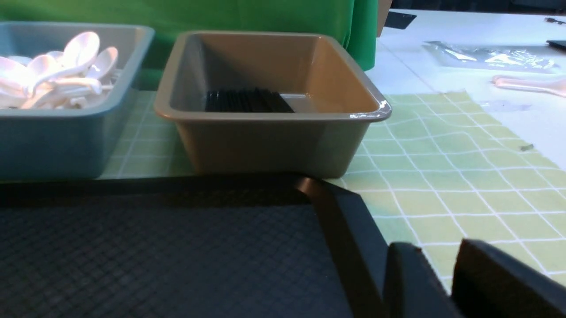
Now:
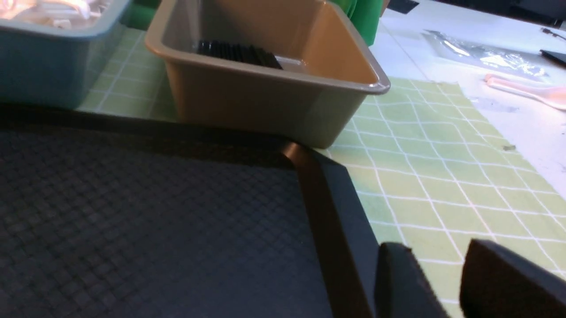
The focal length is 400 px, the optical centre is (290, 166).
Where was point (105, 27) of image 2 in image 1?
[117, 100]
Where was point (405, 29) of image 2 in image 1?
[405, 44]
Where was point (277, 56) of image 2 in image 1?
[282, 94]
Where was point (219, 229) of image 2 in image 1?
[243, 275]
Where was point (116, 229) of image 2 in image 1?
[147, 288]
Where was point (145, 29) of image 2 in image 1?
[155, 90]
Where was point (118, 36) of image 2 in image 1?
[131, 101]
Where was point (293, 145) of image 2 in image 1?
[306, 179]
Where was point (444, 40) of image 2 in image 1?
[445, 49]
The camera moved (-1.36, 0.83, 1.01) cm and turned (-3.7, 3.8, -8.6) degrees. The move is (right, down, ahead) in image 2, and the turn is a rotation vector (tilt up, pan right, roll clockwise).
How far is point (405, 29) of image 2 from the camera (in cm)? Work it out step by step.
Same point in image 1: (405, 44)
Lens distortion: small
With the camera's turn undone = (405, 44) rotated by (3.7, -3.8, 8.6) degrees = (398, 35)
Disparity in x = 398 − 405 = -7 px, too small to triangulate
Depth ≈ 88.1 cm
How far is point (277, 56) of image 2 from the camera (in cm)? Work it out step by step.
Same point in image 1: (282, 94)
Lens distortion: small
With the camera's turn undone = (282, 94) rotated by (3.7, -3.8, 8.6) degrees = (268, 64)
Disparity in x = 268 − 277 = -9 px, too small to triangulate
Depth ≈ 57.6 cm
